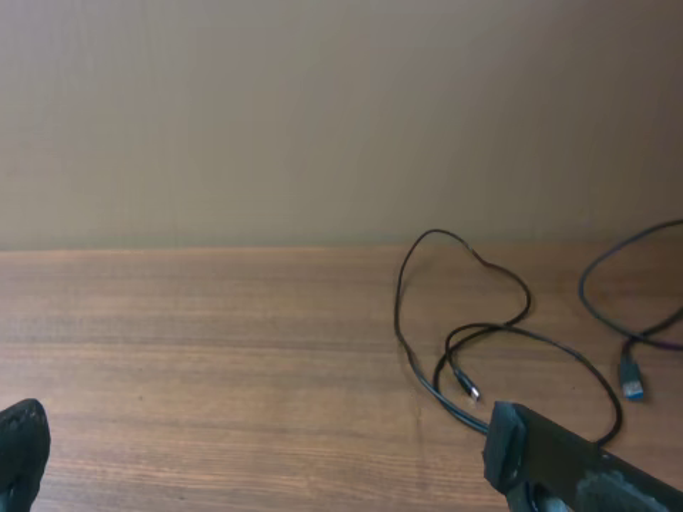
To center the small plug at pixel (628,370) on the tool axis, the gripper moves 28.2 centimetres to the right and 16.5 centimetres down.
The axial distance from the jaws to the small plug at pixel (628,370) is 22.4 centimetres.
